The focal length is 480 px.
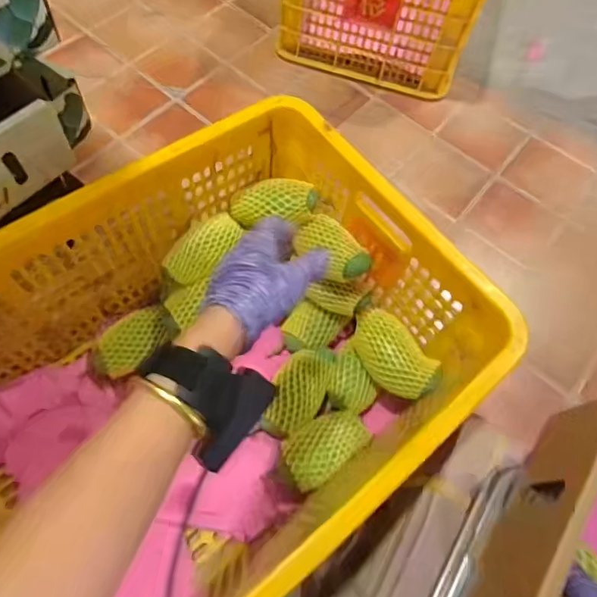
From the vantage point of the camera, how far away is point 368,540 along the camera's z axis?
0.70 metres

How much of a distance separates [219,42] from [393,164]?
0.52m

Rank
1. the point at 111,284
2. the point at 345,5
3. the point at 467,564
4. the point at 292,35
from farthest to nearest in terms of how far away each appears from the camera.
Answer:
1. the point at 292,35
2. the point at 345,5
3. the point at 111,284
4. the point at 467,564

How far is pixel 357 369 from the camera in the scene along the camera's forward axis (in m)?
0.70

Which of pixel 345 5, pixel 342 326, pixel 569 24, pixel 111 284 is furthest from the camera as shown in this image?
pixel 569 24

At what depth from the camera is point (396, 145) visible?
36.81 inches

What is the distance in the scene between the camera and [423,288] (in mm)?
589

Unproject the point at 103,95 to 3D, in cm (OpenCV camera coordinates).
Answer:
(-41.3, -42.8, 94.5)

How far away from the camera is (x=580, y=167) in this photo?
1006 millimetres

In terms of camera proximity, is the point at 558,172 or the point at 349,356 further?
the point at 558,172

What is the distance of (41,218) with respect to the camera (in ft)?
1.63

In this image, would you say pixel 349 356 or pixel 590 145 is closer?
pixel 349 356

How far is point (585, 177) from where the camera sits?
3.305ft

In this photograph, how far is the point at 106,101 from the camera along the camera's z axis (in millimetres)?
948

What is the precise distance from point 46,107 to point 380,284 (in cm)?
47.2

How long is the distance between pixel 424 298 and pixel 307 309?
196 millimetres

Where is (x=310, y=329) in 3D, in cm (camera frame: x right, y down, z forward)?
(1.7, 4.2, 72.4)

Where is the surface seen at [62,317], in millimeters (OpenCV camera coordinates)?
(-324, 24, 656)

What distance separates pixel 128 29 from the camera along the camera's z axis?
1.07 m

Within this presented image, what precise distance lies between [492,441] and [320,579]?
28.9 centimetres

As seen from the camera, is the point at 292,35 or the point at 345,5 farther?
the point at 292,35

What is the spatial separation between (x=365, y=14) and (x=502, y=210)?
477 mm

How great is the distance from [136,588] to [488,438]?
1.484 ft
